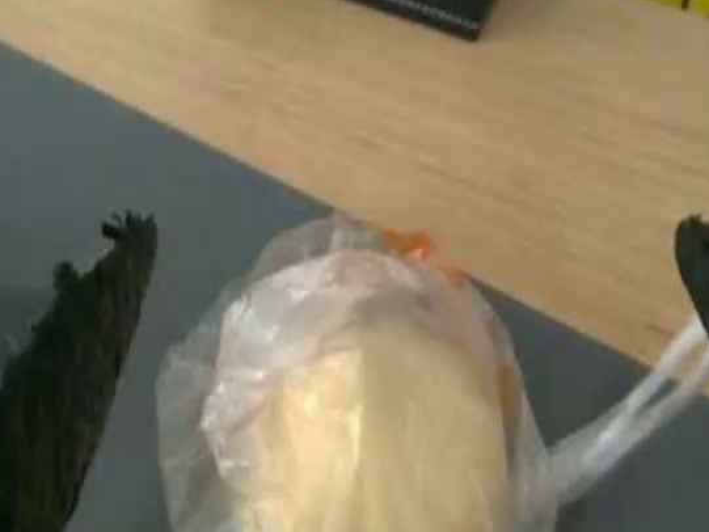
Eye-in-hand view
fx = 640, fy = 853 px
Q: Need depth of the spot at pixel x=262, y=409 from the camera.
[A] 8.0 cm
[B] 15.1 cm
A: B
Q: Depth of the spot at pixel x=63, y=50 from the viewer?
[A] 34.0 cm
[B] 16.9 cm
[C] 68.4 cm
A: A
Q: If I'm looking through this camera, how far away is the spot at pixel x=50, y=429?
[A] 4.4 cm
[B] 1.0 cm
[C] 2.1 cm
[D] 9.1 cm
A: D
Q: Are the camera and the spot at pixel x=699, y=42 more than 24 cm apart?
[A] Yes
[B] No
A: A
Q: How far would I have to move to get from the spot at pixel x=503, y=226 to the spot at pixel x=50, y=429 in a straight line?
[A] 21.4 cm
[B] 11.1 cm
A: A
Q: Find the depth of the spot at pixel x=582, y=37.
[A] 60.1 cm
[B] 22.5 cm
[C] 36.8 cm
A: C
